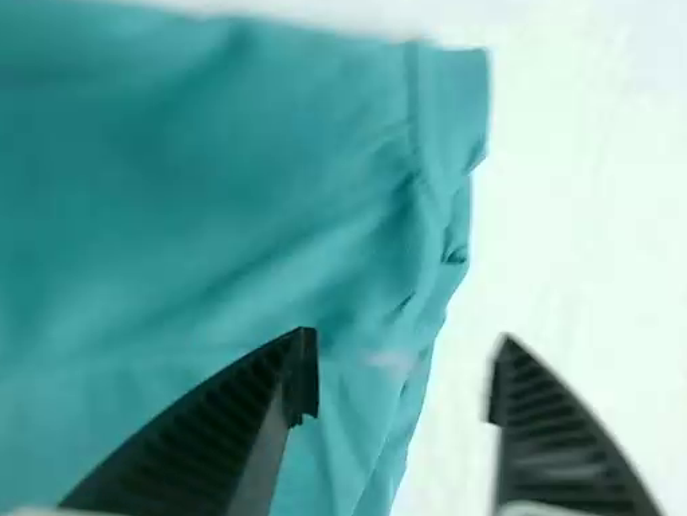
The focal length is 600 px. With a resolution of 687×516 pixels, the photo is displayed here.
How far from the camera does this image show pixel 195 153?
200 millimetres

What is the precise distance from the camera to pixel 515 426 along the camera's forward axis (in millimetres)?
98

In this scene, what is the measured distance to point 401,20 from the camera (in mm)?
203

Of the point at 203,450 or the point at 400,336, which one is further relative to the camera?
the point at 400,336

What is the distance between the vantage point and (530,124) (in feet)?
0.686

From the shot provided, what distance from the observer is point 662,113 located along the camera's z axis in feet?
0.704

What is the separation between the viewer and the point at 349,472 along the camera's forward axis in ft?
0.664

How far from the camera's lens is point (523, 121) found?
0.686 feet

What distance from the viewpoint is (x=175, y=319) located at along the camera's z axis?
199mm

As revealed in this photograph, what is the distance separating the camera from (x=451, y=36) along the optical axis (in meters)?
0.205

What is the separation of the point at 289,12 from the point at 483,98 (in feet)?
0.233

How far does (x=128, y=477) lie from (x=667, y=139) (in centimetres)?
20.8

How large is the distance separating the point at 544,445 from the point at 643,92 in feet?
0.547

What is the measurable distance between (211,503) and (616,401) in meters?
0.175

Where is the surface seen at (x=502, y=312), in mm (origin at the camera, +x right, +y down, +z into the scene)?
(55, 19, 209)

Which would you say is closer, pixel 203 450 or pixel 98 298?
pixel 203 450

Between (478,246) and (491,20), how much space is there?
0.077 metres

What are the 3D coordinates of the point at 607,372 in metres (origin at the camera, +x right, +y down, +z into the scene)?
(0.093, 0.041, 0.214)

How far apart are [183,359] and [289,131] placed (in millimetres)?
83

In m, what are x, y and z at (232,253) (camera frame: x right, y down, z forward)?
(-0.036, -0.002, 0.199)
